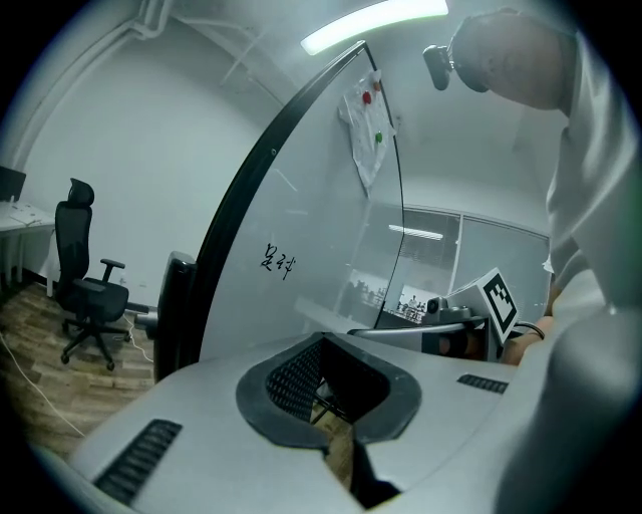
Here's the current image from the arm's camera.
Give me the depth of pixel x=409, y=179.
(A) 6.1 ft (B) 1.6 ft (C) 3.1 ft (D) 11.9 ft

(A) 6.1 ft

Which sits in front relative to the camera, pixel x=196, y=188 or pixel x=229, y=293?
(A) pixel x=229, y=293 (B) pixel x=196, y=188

(A) pixel x=229, y=293

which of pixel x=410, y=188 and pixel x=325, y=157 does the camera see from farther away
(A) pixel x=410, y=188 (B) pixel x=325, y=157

(A) pixel x=410, y=188

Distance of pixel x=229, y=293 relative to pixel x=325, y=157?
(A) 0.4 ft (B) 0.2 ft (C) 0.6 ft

(C) 0.6 ft

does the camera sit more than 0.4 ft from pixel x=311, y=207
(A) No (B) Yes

(B) Yes

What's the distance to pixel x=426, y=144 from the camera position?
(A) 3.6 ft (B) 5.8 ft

(B) 5.8 ft

